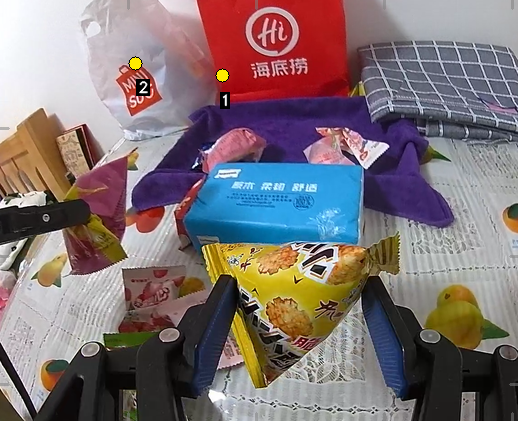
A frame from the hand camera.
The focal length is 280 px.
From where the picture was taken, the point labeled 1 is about 45.1 centimeters away.
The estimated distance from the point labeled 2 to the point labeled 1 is 16.4 centimeters.
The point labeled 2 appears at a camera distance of 41.4 centimeters.
